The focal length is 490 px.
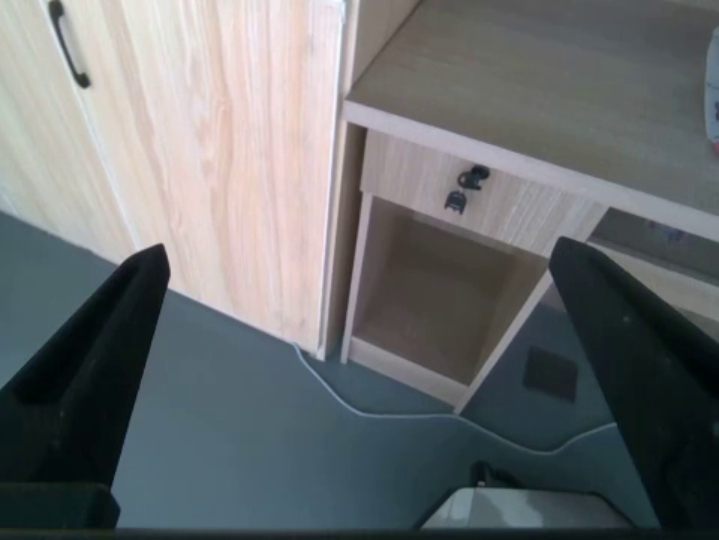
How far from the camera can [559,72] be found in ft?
2.258

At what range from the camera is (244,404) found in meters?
1.095

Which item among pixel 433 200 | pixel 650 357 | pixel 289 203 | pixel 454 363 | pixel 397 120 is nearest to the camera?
pixel 650 357

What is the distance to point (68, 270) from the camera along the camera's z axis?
1266 millimetres

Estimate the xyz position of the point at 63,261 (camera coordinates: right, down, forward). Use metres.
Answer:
(-0.816, -0.022, 1.282)

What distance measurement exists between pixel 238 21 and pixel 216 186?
29.1 cm

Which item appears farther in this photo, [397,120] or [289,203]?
[289,203]

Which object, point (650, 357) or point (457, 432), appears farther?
point (457, 432)

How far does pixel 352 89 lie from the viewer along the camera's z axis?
60.9 centimetres

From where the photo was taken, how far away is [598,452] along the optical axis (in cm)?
112.4

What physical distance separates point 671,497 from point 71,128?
0.971m

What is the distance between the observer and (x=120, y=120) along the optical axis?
0.763m

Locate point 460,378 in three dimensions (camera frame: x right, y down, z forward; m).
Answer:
(0.205, 0.226, 1.042)

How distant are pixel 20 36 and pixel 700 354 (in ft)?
3.032

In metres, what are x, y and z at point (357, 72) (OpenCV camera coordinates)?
(-0.005, -0.238, 0.604)

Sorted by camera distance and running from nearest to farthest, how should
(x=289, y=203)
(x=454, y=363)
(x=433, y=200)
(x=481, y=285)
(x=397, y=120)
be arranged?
(x=397, y=120) < (x=433, y=200) < (x=289, y=203) < (x=454, y=363) < (x=481, y=285)

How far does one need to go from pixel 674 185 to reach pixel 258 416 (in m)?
0.873

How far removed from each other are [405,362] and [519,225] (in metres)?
0.492

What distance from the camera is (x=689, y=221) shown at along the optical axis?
1.832 feet

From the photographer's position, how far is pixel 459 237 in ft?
4.173

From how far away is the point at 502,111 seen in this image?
2.033 ft

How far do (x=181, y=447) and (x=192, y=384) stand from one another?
0.482ft

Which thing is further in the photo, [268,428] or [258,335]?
[258,335]
